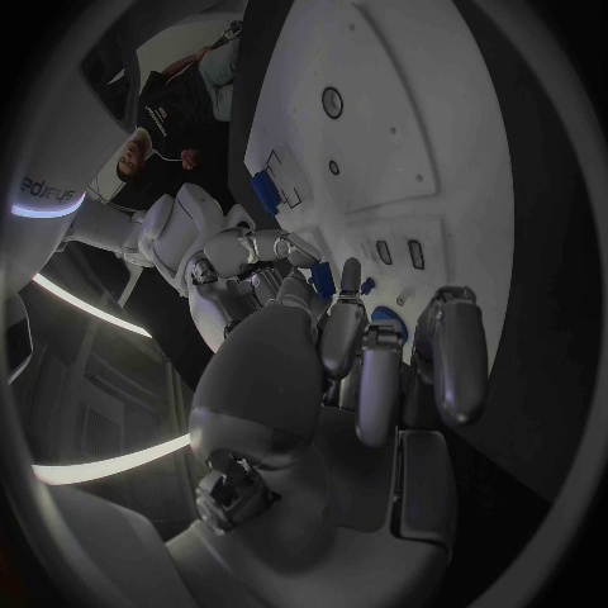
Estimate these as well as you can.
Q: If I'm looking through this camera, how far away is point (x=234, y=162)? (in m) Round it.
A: 0.37
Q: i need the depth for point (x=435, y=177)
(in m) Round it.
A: 0.08
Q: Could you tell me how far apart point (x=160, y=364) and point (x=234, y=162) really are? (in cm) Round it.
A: 295
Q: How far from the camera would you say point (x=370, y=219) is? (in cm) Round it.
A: 16
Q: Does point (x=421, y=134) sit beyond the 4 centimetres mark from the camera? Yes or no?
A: yes
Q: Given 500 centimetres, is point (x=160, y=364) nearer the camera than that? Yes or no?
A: yes
